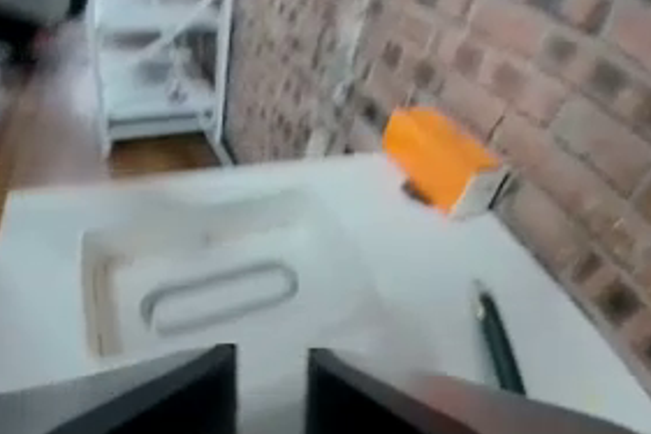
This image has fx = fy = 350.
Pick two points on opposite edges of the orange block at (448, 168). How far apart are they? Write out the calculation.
Real span ≈ 20.9 cm
Opposite edges: (391, 123), (493, 203)
Span in the image = √((493 − 391)² + (203 − 123)²) = 130 px
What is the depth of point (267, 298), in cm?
33.4
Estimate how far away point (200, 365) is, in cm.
9.0
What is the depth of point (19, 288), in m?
0.287
